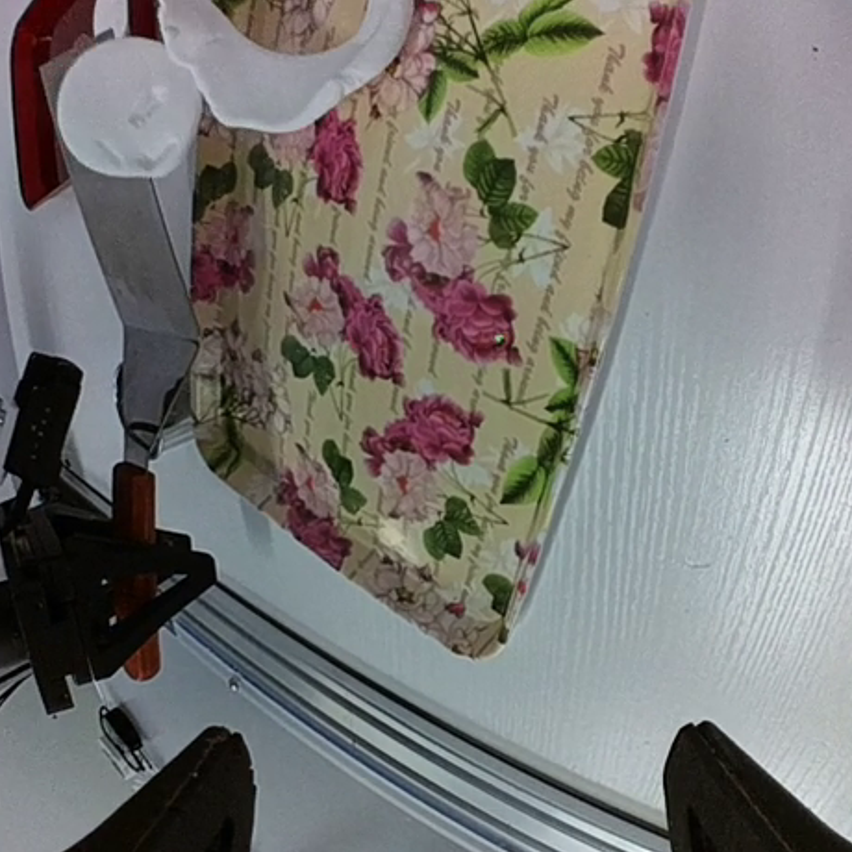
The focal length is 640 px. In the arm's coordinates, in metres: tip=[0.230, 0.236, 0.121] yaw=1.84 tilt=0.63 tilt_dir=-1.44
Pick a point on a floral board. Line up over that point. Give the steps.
Floral board: pixel (413, 260)
Where the gripper would land: (705, 479)
Gap right in the image ≈ -0.111 m
Gap up in the image ≈ 0.060 m
Image right, in the arm's axes = (cos(yaw), sin(yaw)) = (cos(1.84), sin(1.84)) = (-0.266, 0.964)
Image up, in the arm's axes = (-sin(yaw), cos(yaw)) = (-0.964, -0.266)
Move = gap right * image right + gap up * image up = -0.111 * (-0.266, 0.964) + 0.060 * (-0.964, -0.266) = (-0.028, -0.123) m
Goal = tip + move = (0.230, 0.236) + (-0.028, -0.123) = (0.202, 0.113) m
Length of the move = sqrt((-0.028)^2 + (-0.123)^2) = 0.126 m
Lined up before moving (within 0.02 m)? 0.126 >= 0.02, so no
